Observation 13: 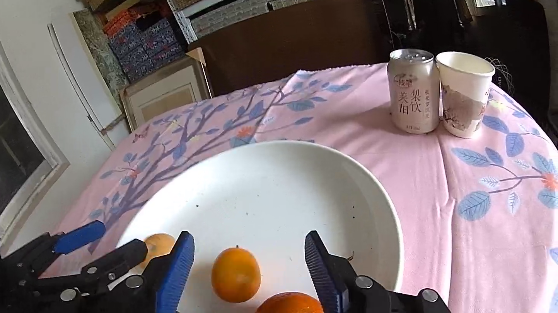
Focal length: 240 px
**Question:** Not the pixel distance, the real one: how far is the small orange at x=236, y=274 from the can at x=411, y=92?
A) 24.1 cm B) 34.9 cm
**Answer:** A

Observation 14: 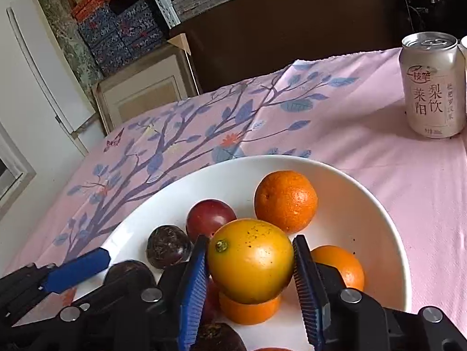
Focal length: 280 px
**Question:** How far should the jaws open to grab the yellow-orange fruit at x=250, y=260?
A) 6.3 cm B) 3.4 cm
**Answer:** B

